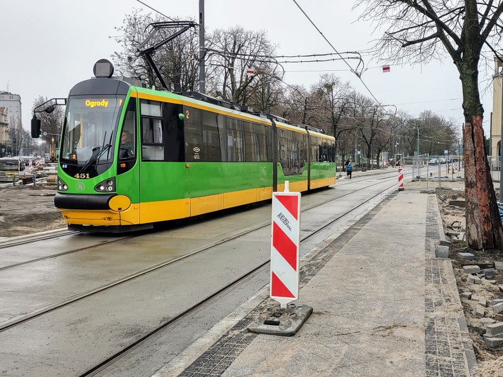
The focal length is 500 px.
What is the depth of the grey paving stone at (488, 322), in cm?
530.3
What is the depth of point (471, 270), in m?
7.602
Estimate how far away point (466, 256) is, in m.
8.477
